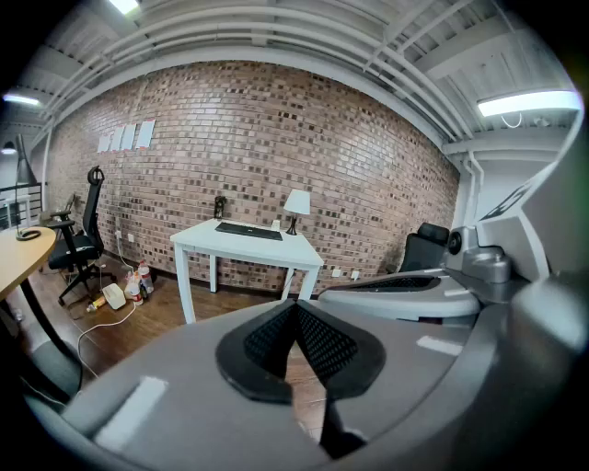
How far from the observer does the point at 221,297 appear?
48.82 inches

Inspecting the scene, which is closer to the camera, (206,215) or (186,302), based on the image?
(186,302)

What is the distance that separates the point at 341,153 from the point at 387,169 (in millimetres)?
586

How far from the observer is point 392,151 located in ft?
4.018

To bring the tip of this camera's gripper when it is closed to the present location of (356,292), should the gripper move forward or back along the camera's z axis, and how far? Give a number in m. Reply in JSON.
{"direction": "back", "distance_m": 0.022}

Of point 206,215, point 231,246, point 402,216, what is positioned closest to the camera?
point 231,246

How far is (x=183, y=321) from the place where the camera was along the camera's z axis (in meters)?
0.864

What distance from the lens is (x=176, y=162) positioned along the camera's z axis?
95.3 cm

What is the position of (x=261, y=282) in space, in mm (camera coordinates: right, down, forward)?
(-334, 509, 1371)

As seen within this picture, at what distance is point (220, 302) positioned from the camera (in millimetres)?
1185

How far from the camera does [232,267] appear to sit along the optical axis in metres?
1.282

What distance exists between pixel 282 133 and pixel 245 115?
0.380m

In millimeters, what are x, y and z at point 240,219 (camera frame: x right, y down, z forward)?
(-473, -128, 1180)

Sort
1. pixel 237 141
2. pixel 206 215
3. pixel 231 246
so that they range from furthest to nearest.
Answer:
pixel 206 215, pixel 237 141, pixel 231 246

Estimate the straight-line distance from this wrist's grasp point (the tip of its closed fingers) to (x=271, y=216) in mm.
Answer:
1144

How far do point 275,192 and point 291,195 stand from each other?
0.622 ft

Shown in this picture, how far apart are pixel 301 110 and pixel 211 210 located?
1214mm

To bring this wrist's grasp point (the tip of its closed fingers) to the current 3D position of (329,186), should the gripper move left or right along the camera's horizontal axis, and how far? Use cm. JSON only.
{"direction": "right", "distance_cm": 31.4}

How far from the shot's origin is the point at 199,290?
1231 mm

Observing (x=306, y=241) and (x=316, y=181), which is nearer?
(x=306, y=241)

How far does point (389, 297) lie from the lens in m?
0.068

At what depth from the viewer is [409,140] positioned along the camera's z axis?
1.218 metres

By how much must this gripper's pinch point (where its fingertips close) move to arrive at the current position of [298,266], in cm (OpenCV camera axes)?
(1.6, 11.8, 60.9)

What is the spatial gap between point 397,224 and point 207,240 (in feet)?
6.158

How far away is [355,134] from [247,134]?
1024 mm

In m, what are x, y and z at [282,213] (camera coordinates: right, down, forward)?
(-0.099, -0.178, 1.225)
